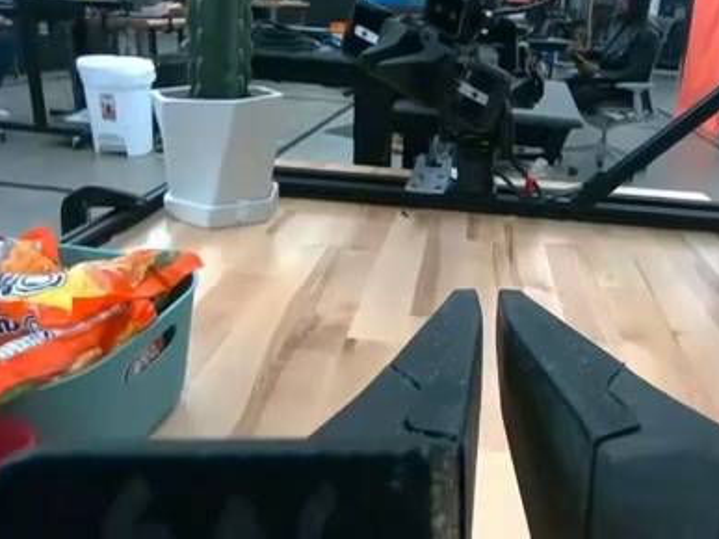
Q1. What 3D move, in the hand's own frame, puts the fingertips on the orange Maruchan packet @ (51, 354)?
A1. 7.0 inches left, 3.7 inches down and 5.0 inches forward

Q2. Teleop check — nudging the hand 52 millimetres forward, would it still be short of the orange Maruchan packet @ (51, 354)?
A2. yes

